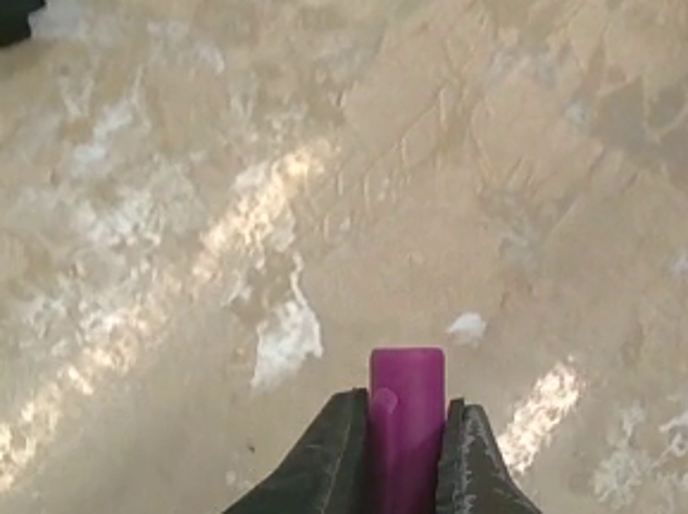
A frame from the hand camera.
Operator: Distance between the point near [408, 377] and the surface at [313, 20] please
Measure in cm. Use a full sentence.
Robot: The vector from the point near [408, 377] to the surface at [313, 20] has a length of 16 cm.
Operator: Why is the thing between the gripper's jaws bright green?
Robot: It's magenta, not green.
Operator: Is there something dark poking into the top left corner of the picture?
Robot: Yes, there is.
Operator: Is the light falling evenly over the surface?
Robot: No, bright streaks of light fall across parts of it.
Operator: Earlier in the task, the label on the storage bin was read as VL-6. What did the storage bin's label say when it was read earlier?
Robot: VL-6
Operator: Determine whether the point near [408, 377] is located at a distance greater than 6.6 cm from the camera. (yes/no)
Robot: yes
